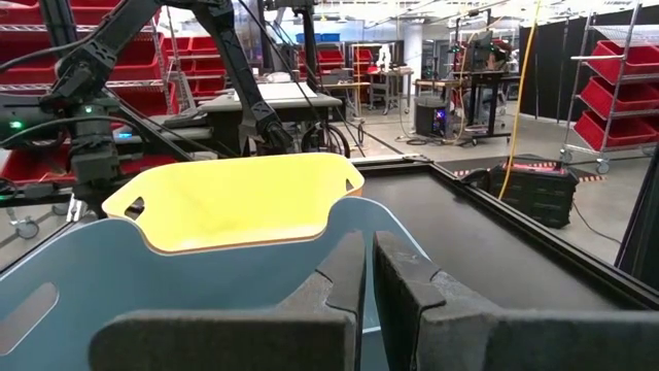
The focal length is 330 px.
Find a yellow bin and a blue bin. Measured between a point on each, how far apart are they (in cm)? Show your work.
Yellow bin: at (234, 202), depth: about 53.0 cm
Blue bin: at (106, 278), depth: about 30.0 cm
Offset in the image plane: about 7.6 cm
Depth offset = 53.0 - 30.0 = 23.0 cm
Straight-line distance = sqrt(offset in the image plane^2 + depth offset^2) = sqrt(7.6^2 + 23.0^2) = 24.2 cm
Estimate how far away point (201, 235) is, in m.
0.527
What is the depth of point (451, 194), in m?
0.688
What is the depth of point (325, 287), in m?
0.066
